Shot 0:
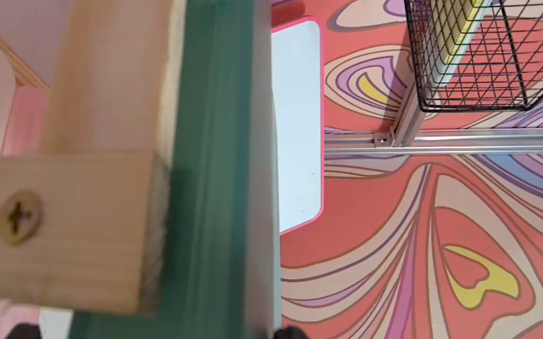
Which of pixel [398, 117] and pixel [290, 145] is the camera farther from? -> Pixel [398, 117]
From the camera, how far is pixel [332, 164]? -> Around 0.888 m
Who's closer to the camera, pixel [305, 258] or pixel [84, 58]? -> Pixel [84, 58]
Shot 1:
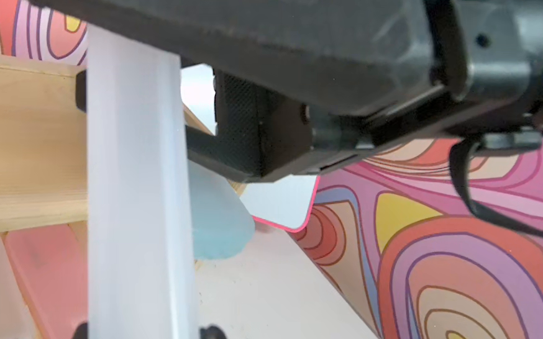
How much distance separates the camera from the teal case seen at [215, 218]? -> Around 0.265 m
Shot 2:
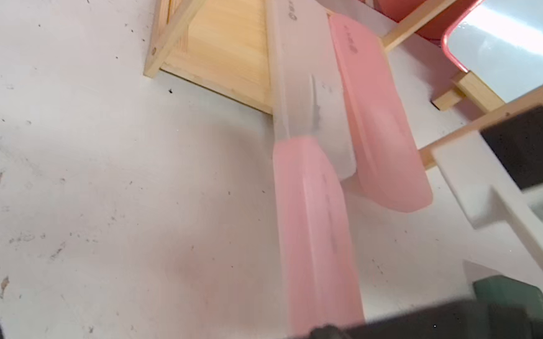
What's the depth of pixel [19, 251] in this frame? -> Around 0.227 m
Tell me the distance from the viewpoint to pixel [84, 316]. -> Around 0.240 m
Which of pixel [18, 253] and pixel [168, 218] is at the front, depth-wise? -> Pixel [18, 253]
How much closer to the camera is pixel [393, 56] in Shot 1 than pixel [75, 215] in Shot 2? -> 0.177 m
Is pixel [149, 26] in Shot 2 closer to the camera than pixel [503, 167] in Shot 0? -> Yes
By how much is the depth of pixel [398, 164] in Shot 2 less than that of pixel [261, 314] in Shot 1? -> 0.156 m
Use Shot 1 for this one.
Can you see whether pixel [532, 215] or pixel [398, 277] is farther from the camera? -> Pixel [398, 277]
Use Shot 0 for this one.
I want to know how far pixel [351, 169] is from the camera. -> Around 0.883 m
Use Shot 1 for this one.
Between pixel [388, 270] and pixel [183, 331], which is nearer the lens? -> Pixel [183, 331]
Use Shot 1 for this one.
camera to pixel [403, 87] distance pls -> Around 0.082 m
